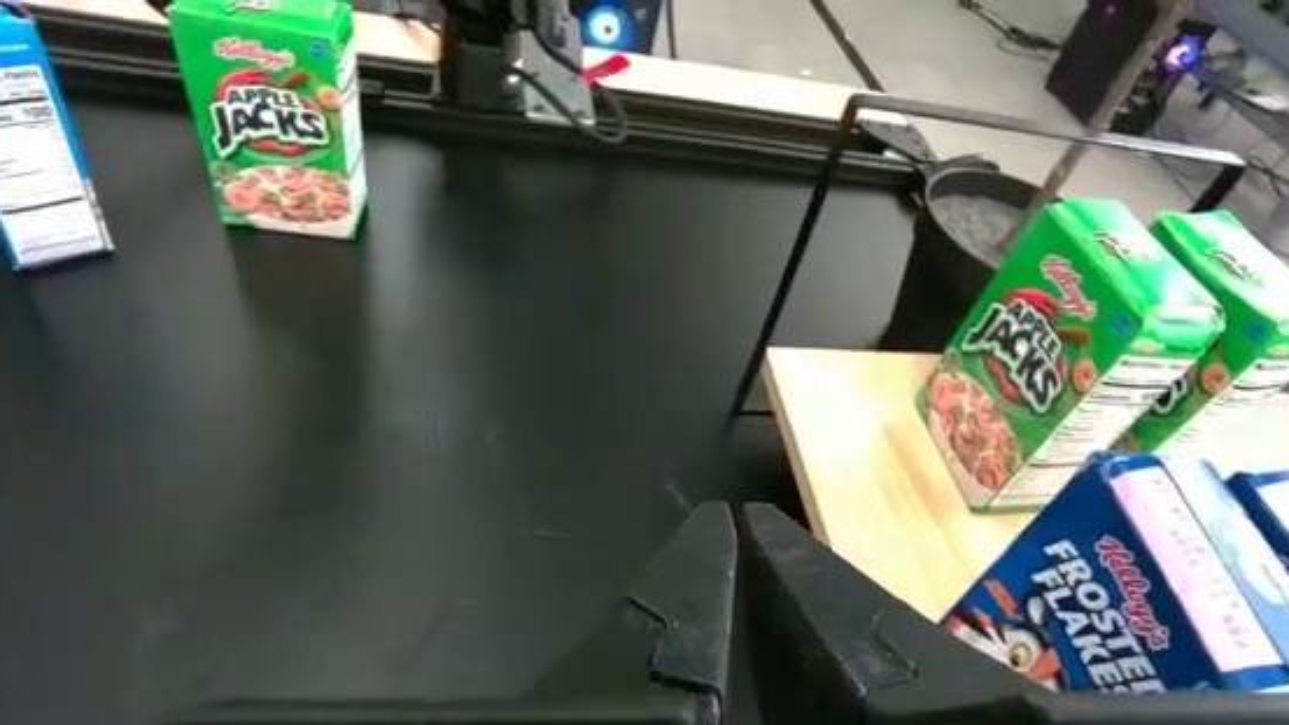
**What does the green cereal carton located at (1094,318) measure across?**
0.080 m

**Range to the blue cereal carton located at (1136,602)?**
0.191 m

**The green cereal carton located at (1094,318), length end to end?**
0.126 m

